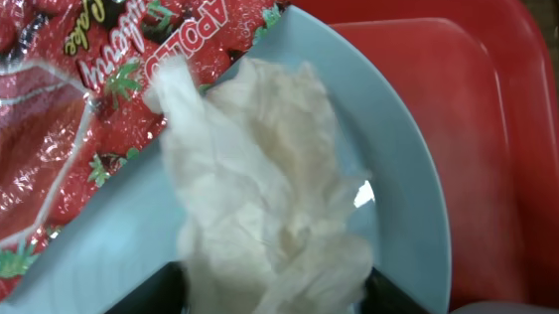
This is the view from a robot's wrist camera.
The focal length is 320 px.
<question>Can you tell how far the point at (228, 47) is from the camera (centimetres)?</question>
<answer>10.0</answer>
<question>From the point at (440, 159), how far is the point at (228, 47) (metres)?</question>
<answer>0.105</answer>
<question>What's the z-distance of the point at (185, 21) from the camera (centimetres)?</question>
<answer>9.6</answer>
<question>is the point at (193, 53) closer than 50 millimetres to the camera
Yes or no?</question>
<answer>No.</answer>
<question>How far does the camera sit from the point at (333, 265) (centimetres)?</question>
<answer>8.5</answer>
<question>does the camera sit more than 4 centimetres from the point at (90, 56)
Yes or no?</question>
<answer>Yes.</answer>
